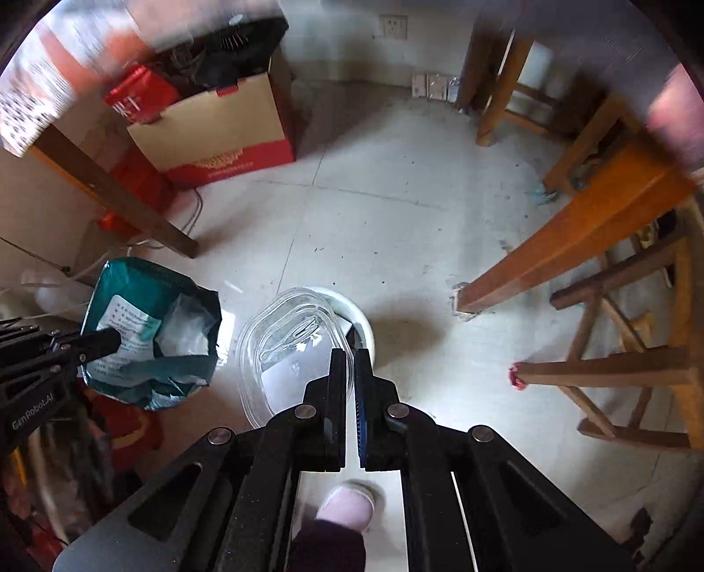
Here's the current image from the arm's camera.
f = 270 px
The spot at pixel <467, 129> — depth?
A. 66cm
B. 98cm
A
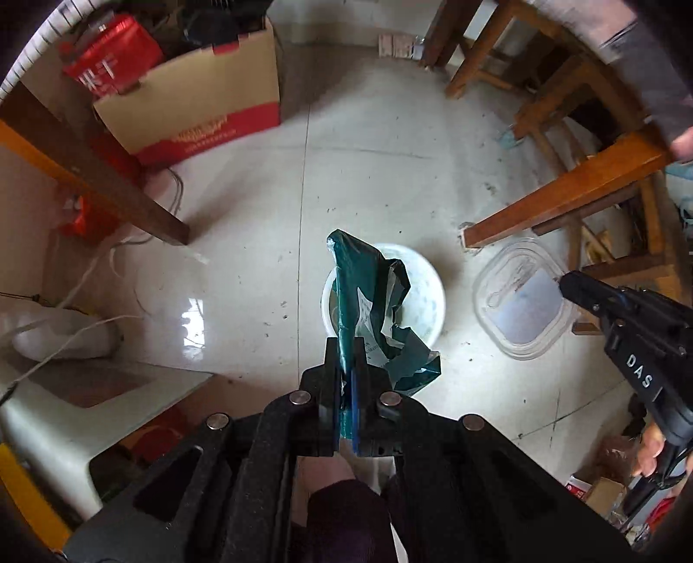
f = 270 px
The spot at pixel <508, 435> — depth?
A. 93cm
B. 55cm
B
